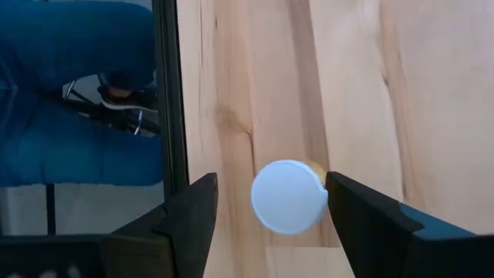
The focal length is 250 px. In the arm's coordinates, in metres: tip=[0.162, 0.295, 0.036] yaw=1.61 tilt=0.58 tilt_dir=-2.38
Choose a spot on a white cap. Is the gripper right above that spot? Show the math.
White cap: at (289, 194)
Where the gripper would land: (276, 181)
Gap right in the picture ~ 0.010 m
Gap up in the picture ~ -0.002 m
Picture right, in the arm's axes = (cos(yaw), sin(yaw)) = (cos(1.61), sin(1.61)) = (-0.039, 0.999)
Picture up, in the arm's axes = (-sin(yaw), cos(yaw)) = (-0.999, -0.039)
Move = gap right * picture right + gap up * picture up = 0.010 * (-0.039, 0.999) + (-0.002) * (-0.999, -0.039) = (0.002, 0.010) m
New position = tip + move = (0.162, 0.295) + (0.002, 0.010) = (0.164, 0.305) m
Distance to move = sqrt(0.002**2 + 0.010**2) = 0.010 m
Lined up (within 0.02 m)? 0.010 < 0.02, so yes
